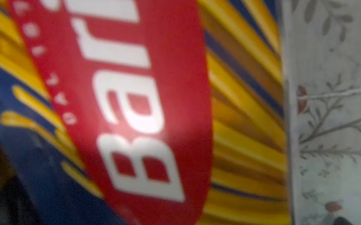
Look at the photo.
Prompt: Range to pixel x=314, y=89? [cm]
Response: 7.2 centimeters.

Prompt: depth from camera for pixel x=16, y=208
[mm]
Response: 84 millimeters.

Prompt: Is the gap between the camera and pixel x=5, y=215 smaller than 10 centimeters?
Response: Yes.

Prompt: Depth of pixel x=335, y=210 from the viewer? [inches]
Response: 3.4 inches.

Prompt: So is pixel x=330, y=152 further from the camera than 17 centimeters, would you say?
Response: No.

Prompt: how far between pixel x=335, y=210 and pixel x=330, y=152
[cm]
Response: 2.7 centimeters.

